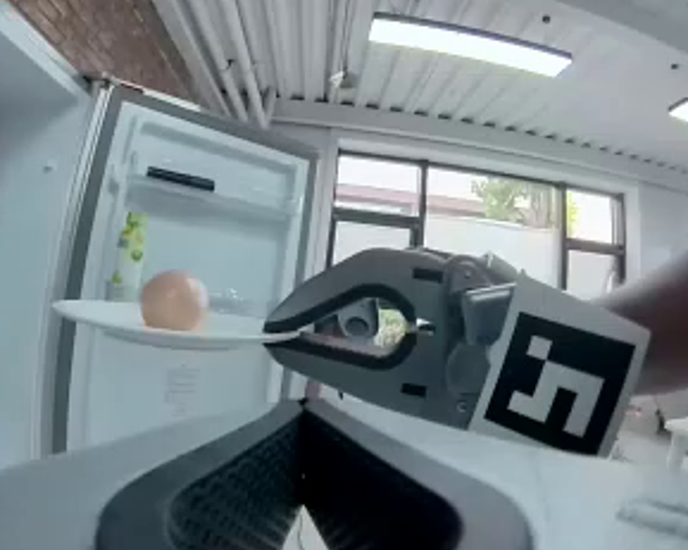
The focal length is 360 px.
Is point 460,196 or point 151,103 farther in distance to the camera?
point 460,196

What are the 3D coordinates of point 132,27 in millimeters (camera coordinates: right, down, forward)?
(-1082, -1255, 1396)

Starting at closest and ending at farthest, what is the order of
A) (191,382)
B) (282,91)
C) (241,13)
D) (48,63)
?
(48,63), (191,382), (241,13), (282,91)

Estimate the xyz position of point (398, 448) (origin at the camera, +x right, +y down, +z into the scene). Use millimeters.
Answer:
(13, 41, 82)

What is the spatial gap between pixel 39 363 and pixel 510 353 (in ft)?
2.349

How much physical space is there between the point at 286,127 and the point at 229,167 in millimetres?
2823

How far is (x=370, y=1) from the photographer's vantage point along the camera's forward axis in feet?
5.950

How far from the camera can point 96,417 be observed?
54.6cm

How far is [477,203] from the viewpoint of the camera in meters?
3.607

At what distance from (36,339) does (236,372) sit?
0.390m

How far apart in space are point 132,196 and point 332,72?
258.6cm

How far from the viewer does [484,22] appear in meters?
1.923

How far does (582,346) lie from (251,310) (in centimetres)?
66.8

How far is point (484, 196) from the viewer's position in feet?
11.841

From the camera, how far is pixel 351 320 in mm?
220

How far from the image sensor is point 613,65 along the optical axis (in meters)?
2.106

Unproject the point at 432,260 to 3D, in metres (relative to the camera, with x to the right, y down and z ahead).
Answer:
(0.048, -0.007, 0.194)

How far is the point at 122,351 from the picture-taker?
1.906ft

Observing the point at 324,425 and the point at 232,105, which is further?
the point at 232,105

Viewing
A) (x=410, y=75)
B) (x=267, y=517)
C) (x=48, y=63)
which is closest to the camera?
(x=267, y=517)

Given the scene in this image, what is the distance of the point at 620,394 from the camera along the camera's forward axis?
13.0cm

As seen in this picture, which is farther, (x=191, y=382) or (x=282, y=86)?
(x=282, y=86)

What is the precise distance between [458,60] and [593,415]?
112.32 inches
